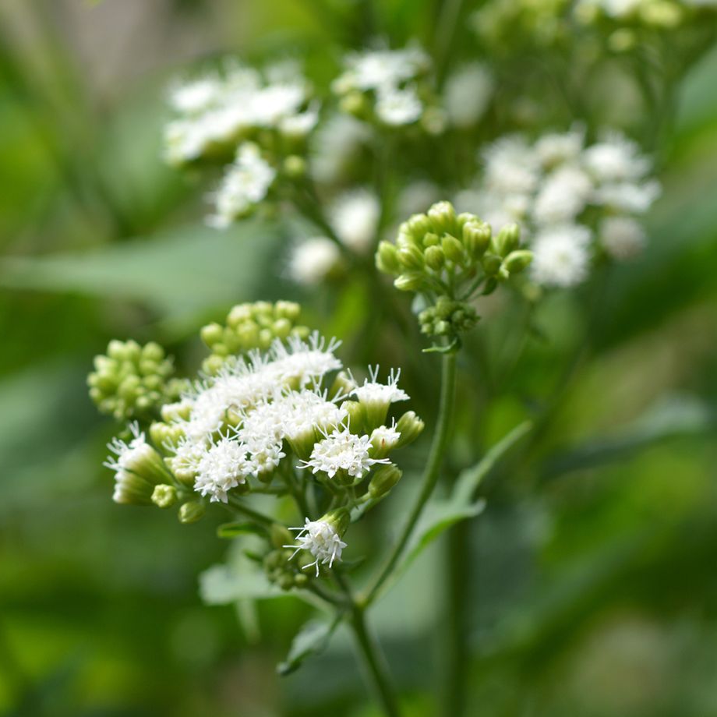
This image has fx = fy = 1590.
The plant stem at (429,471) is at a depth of 21.1 centimeters.
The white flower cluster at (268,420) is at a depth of 20.9 centimeters.
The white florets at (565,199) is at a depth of 26.8 centimeters.
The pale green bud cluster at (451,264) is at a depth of 21.5 centimeters.
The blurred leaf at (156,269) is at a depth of 31.1 centimeters.
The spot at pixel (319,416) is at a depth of 20.8 centimeters.
